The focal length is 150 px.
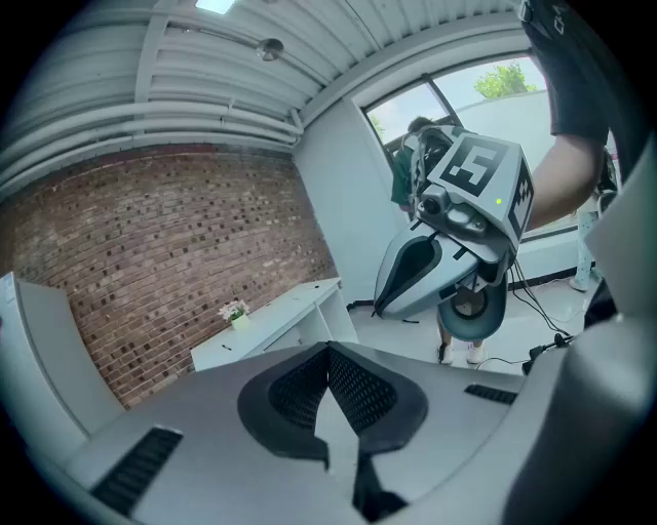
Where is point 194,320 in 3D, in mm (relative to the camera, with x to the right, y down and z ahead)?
(-1041, 446, 946)

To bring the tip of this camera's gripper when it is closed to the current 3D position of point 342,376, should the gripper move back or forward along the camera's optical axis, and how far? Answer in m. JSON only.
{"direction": "back", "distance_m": 0.026}

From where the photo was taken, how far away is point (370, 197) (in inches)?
71.30

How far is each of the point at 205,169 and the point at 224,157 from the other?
11.48 inches

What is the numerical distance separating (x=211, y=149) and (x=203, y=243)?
3.560ft

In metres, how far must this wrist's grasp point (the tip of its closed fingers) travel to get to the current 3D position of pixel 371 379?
0.05

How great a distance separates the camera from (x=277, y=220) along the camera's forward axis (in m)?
1.75

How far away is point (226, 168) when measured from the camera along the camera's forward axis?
133.1 cm

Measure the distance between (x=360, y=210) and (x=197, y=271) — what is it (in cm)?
188.1

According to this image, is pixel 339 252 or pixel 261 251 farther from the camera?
pixel 339 252

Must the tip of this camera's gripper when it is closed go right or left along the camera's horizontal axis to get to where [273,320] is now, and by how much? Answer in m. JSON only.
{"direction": "left", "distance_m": 0.377}

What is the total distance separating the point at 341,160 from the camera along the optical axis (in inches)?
71.76

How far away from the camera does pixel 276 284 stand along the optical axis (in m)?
1.59

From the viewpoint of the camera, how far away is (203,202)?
113.9cm

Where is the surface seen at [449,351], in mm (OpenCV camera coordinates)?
(875, 641, 869)

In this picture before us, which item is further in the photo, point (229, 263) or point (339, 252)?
point (339, 252)

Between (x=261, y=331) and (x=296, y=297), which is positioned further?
(x=296, y=297)

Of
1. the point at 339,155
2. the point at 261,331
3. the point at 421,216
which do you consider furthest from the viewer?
the point at 339,155

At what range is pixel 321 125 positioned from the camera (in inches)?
68.96

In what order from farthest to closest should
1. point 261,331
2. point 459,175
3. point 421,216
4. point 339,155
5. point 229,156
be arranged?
point 339,155 > point 229,156 > point 261,331 > point 421,216 > point 459,175

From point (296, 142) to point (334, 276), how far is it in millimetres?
2045

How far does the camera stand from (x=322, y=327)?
1234mm

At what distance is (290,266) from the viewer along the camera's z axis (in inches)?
69.54

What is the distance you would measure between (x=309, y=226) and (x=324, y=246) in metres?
0.39

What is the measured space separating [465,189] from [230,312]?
1.23 meters

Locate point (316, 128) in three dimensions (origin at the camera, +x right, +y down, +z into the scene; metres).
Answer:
(-0.168, -1.926, 1.803)

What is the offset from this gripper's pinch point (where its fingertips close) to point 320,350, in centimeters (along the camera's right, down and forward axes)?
(-1.3, 0.4, -1.5)
